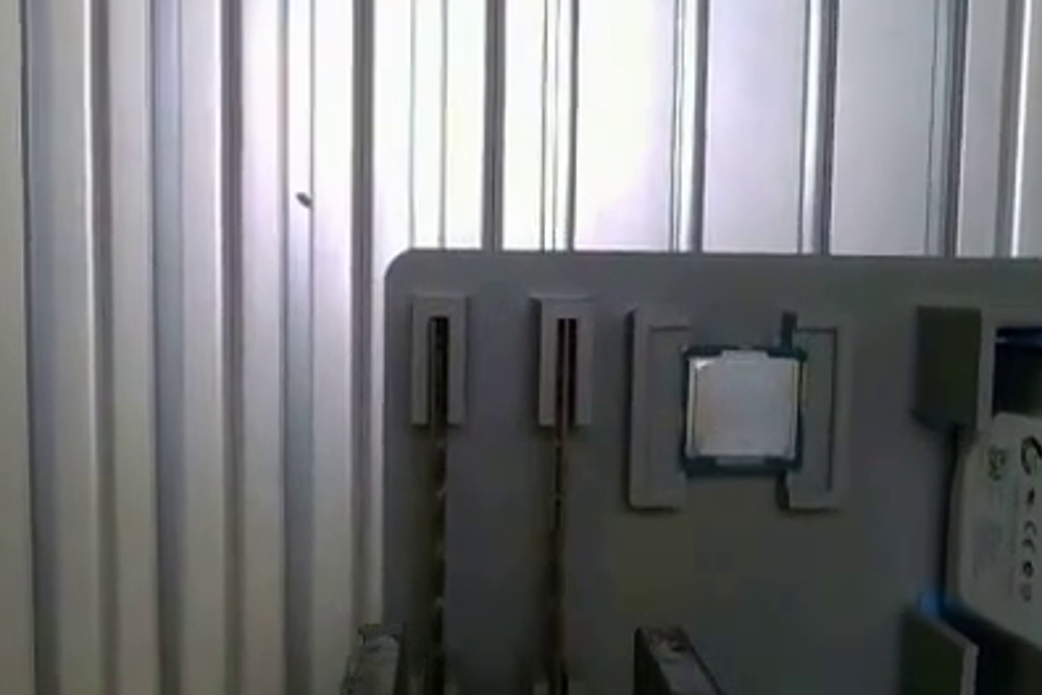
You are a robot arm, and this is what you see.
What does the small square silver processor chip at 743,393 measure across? 1.3 in
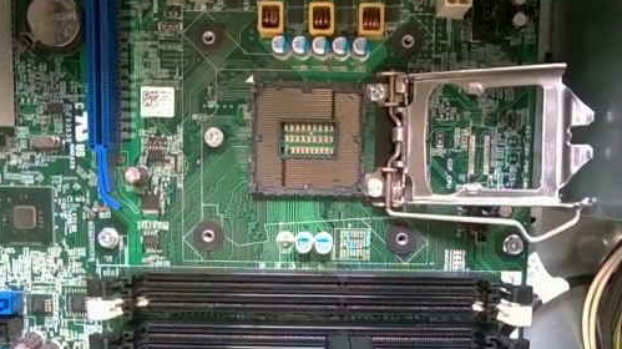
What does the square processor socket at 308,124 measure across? 1.6 in
